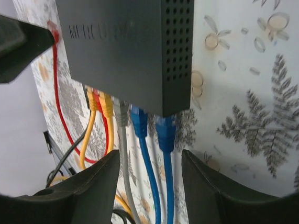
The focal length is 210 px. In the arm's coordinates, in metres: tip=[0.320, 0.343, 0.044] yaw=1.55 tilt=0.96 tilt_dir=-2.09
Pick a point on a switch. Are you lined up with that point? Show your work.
Switch: pixel (126, 47)
Spot straight below the gripper: (162, 148)
Error right in the picture ≈ -0.025 m
Error up in the picture ≈ 0.071 m
Picture right, in the arm's axes = (cos(yaw), sin(yaw)) = (cos(1.55), sin(1.55)) = (0.021, 1.000)
Picture up, in the arm's axes = (-sin(yaw), cos(yaw)) = (-1.000, 0.021)
Move = error right × picture right + error up × picture up = -0.025 × (0.021, 1.000) + 0.071 × (-1.000, 0.021) = (-0.072, -0.024) m
New position = tip + move = (0.320, 0.343) + (-0.072, -0.024) = (0.248, 0.319) m
Length of the move = √((-0.072)² + (-0.024)²) = 0.076 m
Lined up (within 0.02 m)? 0.076 ≥ 0.02, so no
